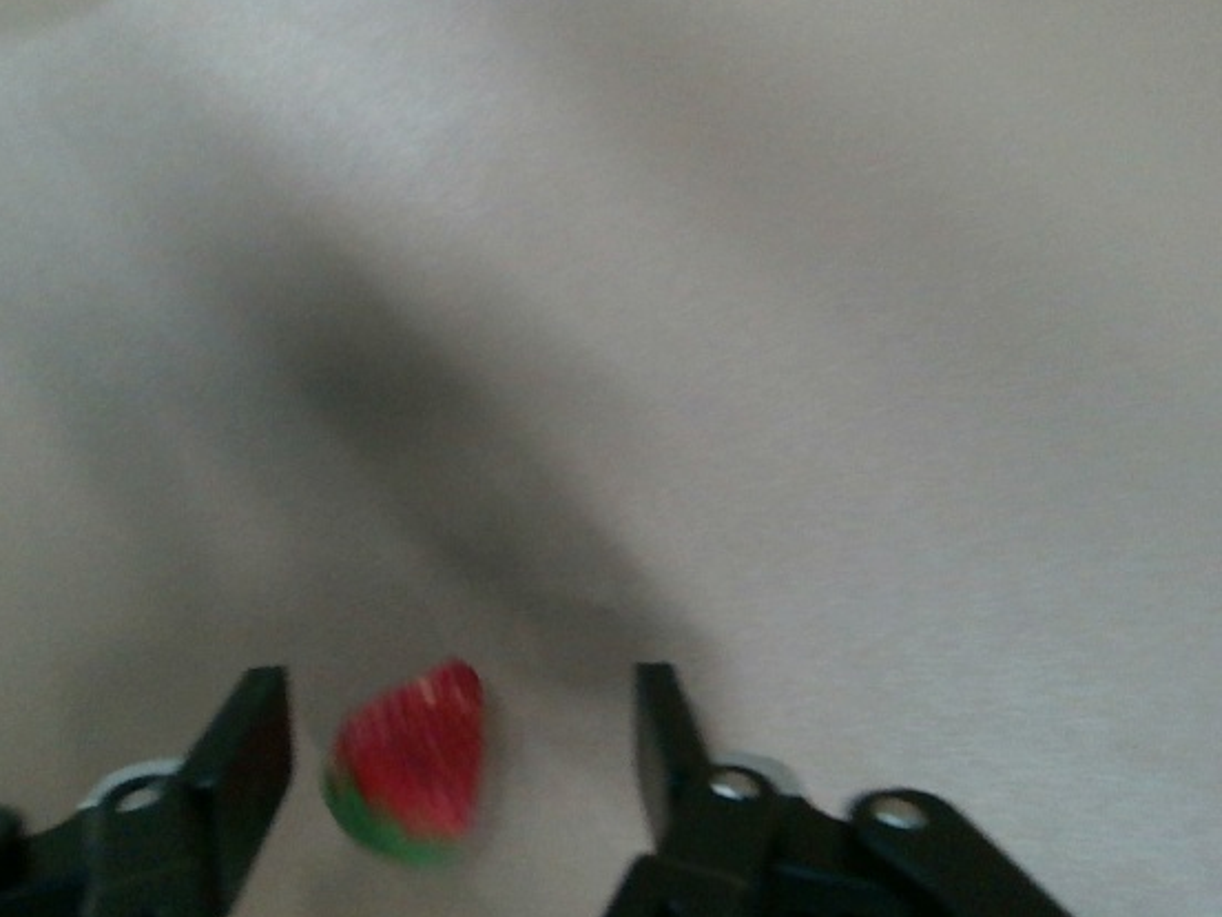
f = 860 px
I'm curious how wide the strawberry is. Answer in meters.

0.029m

